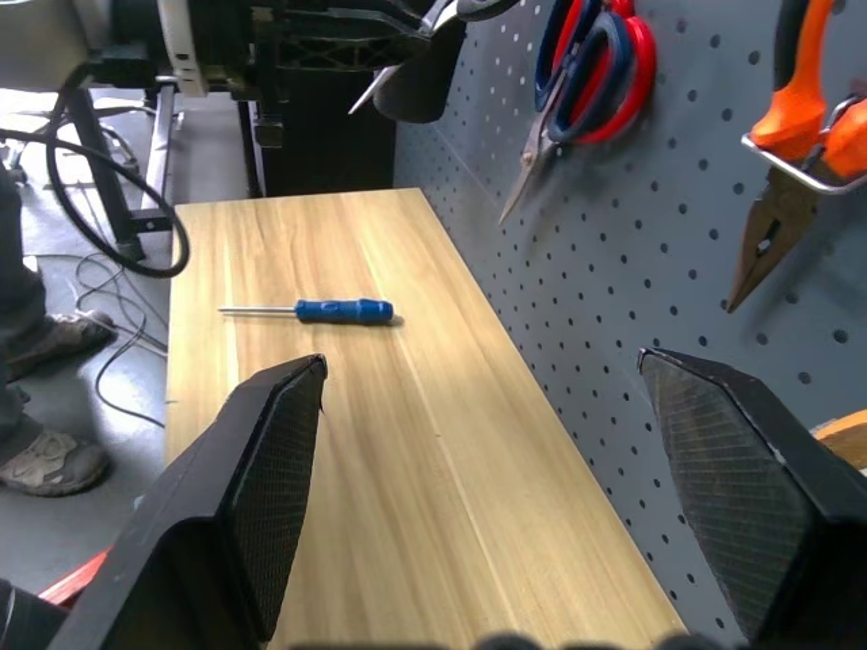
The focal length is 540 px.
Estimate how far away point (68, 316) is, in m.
1.342
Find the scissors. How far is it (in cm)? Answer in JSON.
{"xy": [594, 48], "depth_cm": 27.1}
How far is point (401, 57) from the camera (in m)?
0.254
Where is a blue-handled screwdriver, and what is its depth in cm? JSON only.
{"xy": [362, 312], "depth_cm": 47.8}
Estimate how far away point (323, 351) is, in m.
0.456
